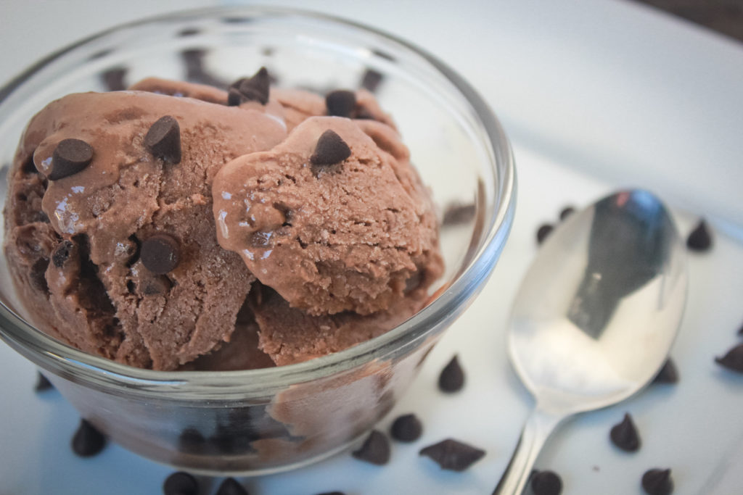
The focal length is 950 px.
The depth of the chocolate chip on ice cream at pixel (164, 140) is 18 cm.
